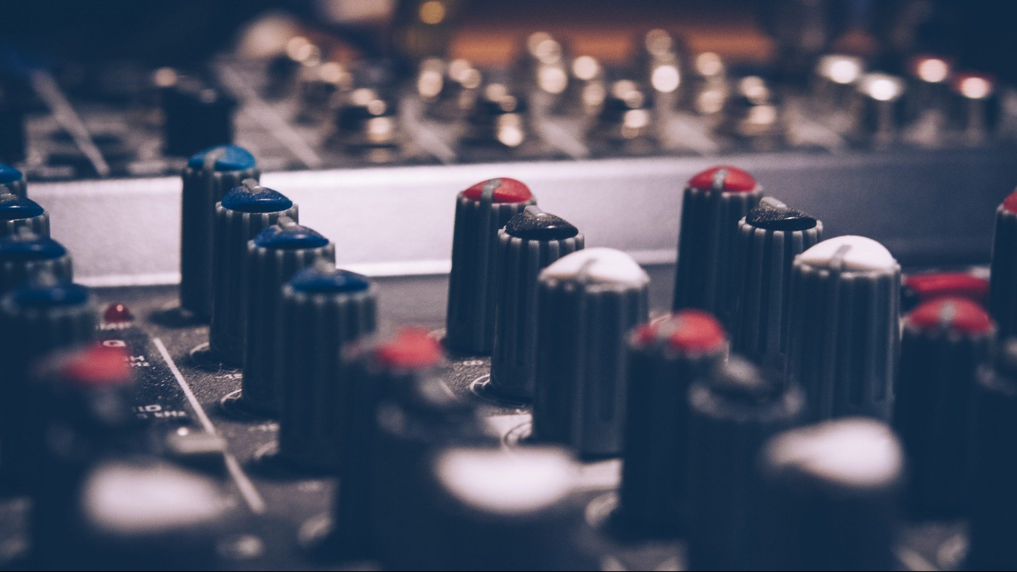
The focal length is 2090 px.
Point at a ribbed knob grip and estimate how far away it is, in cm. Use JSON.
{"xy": [586, 348], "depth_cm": 17.2}
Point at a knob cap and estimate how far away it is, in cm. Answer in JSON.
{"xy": [662, 415], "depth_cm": 16.0}
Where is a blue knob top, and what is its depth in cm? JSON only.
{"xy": [329, 281], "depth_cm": 16.8}
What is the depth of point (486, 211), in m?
0.20
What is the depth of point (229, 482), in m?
0.17
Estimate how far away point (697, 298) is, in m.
0.21
